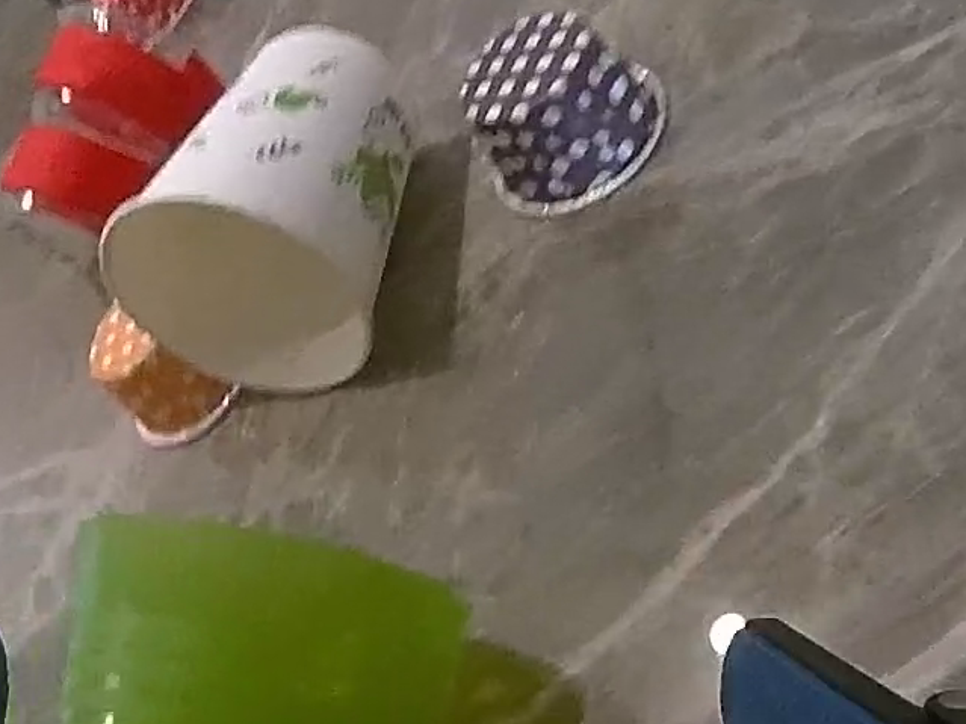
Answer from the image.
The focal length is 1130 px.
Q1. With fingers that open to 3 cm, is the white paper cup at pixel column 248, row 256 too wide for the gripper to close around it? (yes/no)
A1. Yes

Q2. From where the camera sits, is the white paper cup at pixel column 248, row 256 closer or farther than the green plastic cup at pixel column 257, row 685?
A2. Farther

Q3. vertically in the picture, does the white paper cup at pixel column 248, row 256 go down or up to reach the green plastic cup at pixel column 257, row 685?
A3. Down

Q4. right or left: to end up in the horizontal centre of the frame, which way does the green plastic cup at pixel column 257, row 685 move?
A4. Right

